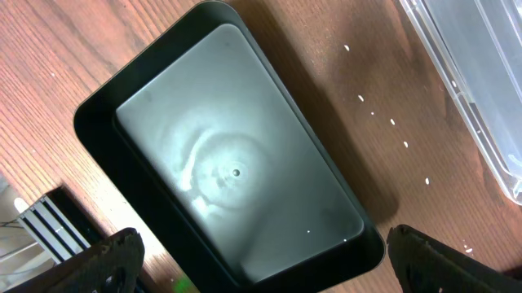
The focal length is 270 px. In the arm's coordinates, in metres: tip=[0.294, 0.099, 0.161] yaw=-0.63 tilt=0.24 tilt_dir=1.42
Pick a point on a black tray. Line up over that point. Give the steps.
Black tray: at (196, 135)
Spot straight below the gripper: (282, 140)
Gap right in the image ≈ -0.086 m
Gap up in the image ≈ 0.001 m
Image right, in the arm's axes = (cos(yaw), sin(yaw)) = (cos(-0.63), sin(-0.63)) = (0.808, -0.589)
Image up, in the arm's axes = (-sin(yaw), cos(yaw)) = (0.589, 0.808)
Move = gap right × image right + gap up × image up = -0.086 × (0.808, -0.589) + 0.001 × (0.589, 0.808) = (-0.069, 0.051) m
New position = tip + move = (0.294, 0.099) + (-0.069, 0.051) = (0.225, 0.150) m
Distance to move = √((-0.069)² + 0.051²) = 0.086 m
Lined up before the move (within 0.02 m)? 0.086 ≥ 0.02, so no
